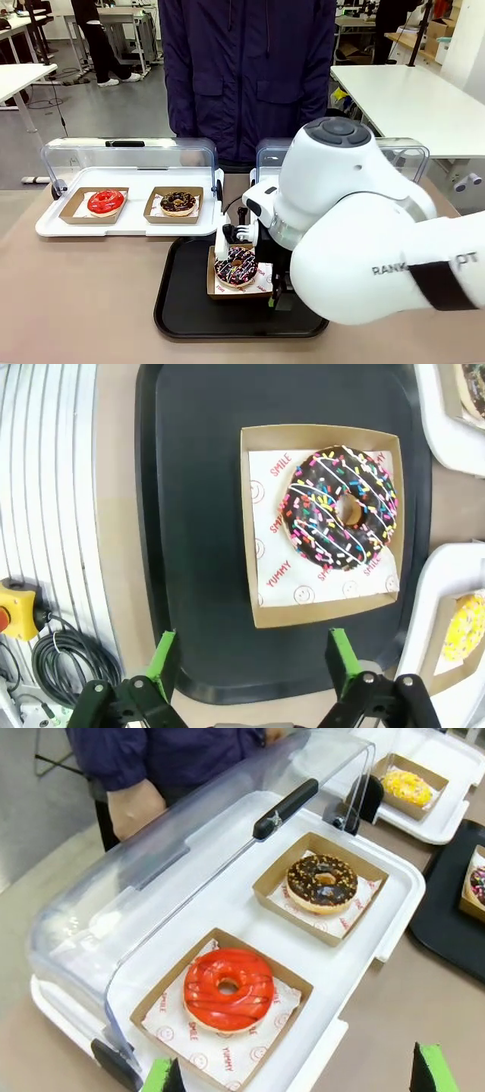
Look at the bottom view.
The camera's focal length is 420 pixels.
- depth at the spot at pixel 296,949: 0.499 metres.
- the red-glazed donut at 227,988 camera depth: 0.434 metres.
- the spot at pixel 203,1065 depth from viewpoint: 0.401 metres.
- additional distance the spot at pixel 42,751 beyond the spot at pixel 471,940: 1.607 metres.
